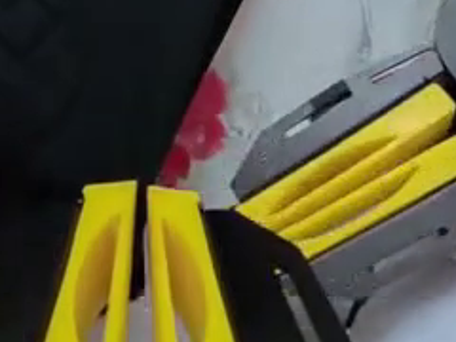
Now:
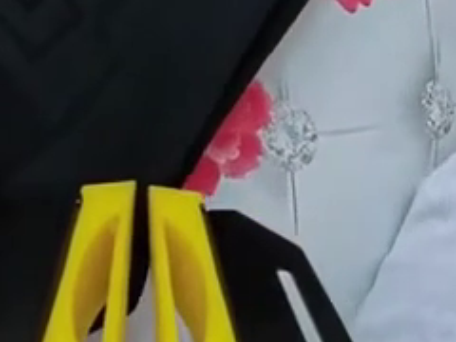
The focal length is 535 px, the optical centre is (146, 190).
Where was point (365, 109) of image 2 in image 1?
[311, 83]
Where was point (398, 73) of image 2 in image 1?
[336, 46]
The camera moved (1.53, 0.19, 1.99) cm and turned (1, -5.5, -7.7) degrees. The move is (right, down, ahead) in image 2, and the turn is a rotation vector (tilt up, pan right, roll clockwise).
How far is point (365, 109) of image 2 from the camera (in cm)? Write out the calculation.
Match in image 1: (311, 83)
Lens distortion: too large to triangulate
Estimated depth ≈ 29.1 cm
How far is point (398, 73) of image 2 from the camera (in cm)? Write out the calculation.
Match in image 1: (336, 46)
Lens distortion: too large to triangulate
Estimated depth ≈ 30.7 cm
